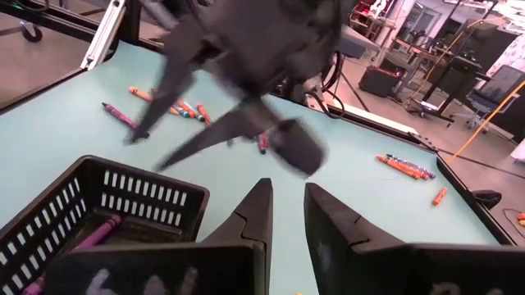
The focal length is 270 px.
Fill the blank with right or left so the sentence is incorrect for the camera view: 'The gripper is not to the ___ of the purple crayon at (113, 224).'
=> right
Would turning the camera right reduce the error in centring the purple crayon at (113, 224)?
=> no
